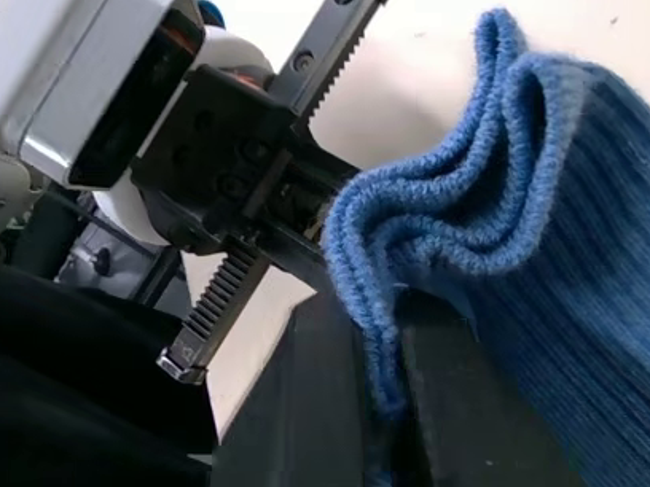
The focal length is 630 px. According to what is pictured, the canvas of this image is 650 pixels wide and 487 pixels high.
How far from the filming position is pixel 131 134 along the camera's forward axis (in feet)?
0.38

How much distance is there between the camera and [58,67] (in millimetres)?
99

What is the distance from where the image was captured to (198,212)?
0.512 feet

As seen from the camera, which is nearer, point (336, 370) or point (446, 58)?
point (336, 370)

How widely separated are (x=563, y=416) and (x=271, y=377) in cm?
5.4

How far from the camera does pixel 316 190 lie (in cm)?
16.0

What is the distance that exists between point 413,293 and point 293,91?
0.308 ft

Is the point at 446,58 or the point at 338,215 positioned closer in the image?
the point at 338,215

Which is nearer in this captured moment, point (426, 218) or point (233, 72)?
point (426, 218)

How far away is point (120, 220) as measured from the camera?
0.545ft

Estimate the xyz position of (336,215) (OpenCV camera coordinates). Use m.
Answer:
(0.001, -0.004, 0.082)

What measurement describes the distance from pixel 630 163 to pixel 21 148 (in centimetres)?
9.7

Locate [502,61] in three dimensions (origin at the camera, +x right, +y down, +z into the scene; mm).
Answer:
(26, -27, 90)

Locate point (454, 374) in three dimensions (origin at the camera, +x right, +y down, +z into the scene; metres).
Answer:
(0.014, 0.014, 0.066)

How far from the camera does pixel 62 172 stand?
10.3 centimetres

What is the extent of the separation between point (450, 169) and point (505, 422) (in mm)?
39

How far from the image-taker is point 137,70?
4.00 inches

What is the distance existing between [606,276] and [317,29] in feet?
0.34

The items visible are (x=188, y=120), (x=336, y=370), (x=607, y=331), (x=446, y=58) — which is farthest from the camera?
(x=446, y=58)

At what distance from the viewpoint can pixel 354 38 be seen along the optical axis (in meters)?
0.16

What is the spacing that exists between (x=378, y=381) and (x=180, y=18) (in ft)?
0.22

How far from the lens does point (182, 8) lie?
101 mm

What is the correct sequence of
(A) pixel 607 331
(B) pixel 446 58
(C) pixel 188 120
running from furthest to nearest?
(B) pixel 446 58 > (C) pixel 188 120 > (A) pixel 607 331
